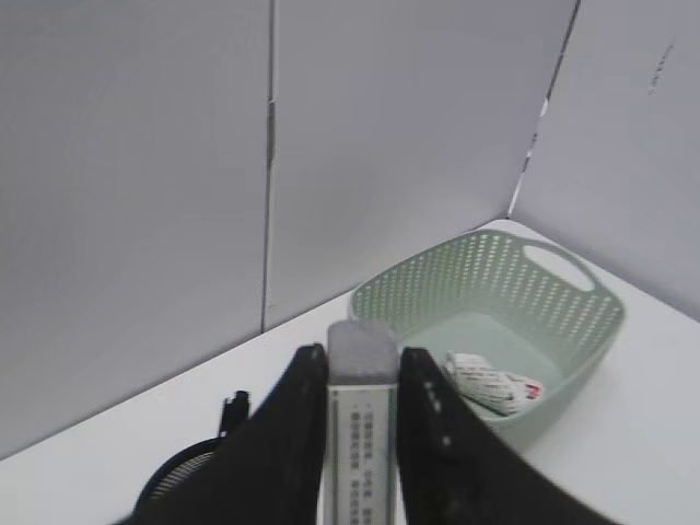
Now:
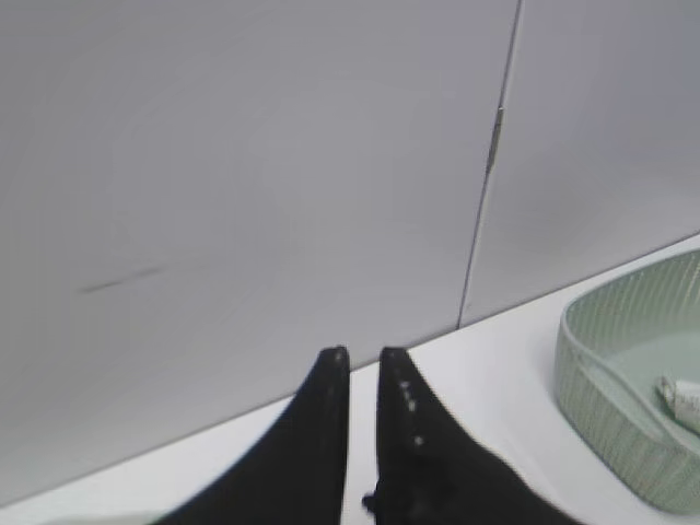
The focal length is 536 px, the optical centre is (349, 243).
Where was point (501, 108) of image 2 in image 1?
[272, 101]
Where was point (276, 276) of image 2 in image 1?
[29, 282]
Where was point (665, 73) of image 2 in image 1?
[424, 79]
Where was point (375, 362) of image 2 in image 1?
[174, 376]
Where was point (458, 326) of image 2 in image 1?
[263, 329]
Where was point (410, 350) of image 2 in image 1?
[214, 359]
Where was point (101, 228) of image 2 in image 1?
out of view
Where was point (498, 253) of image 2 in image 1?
[293, 250]
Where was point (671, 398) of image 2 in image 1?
[453, 371]
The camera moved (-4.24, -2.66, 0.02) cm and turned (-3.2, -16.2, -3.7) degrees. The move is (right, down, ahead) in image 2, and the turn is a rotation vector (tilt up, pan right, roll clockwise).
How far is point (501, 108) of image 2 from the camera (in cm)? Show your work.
In image 1: (272, 101)
Lens distortion: small
With the camera's turn undone = (272, 101) rotated by (3.2, 16.2, 3.7) degrees = (435, 68)
Shift in x = 435 - 501 = -66 px
Pixels from centre = 435 - 349 = 86 px
Depth = (focal length * move right - pixels from centre * move ahead) / shift = (536 * (-4.24) - 86 * 0.02) / (-66) = (-2272.64 - 1.72) / (-66) = -2274.36 / (-66) = 34.5 cm
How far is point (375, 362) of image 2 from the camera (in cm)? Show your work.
In image 1: (174, 376)
Lens distortion: small
With the camera's turn undone = (174, 376) rotated by (3.2, 16.2, 3.7) degrees = (326, 333)
Shift in x = 326 - 375 = -49 px
Pixels from centre = 326 - 349 = -23 px
Depth = (focal length * move right - pixels from centre * move ahead) / shift = (536 * (-4.24) - (-23) * 0.02) / (-49) = (-2272.64 - (-0.46)) / (-49) = -2272.18 / (-49) = 46.4 cm
